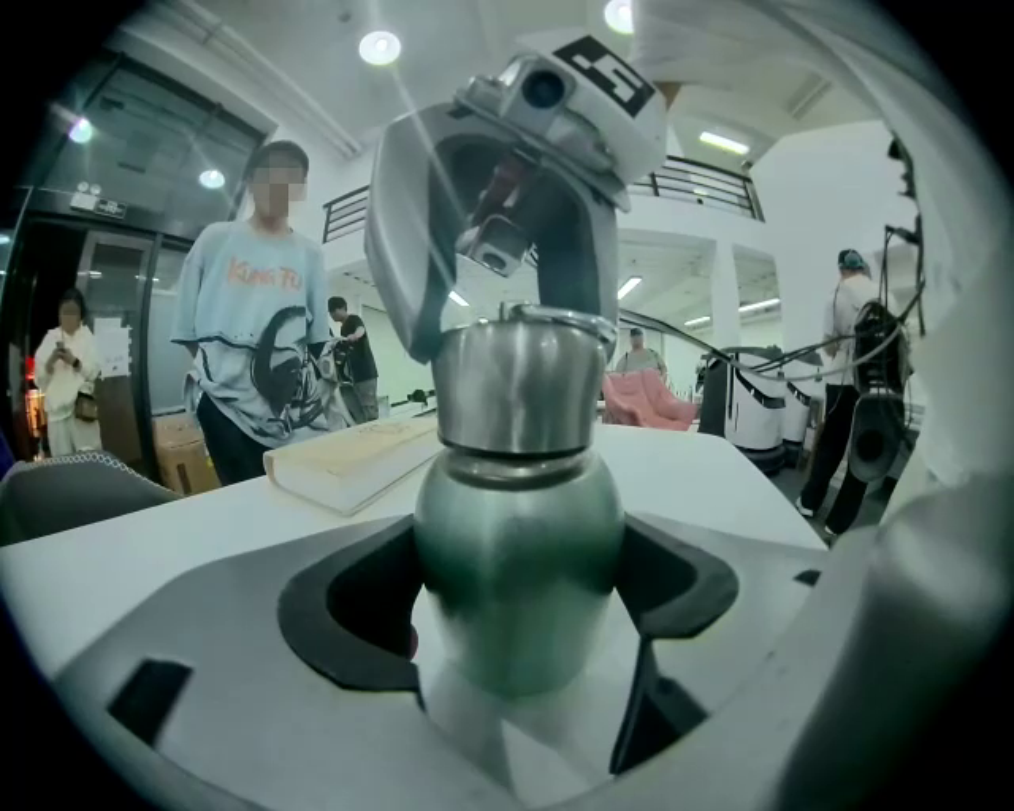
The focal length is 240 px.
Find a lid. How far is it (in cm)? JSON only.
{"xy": [523, 371], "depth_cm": 6.3}
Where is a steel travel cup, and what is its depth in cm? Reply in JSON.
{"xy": [520, 537], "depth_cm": 6.4}
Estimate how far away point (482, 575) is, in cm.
6.5
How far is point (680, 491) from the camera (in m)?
0.20
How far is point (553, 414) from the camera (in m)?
0.07
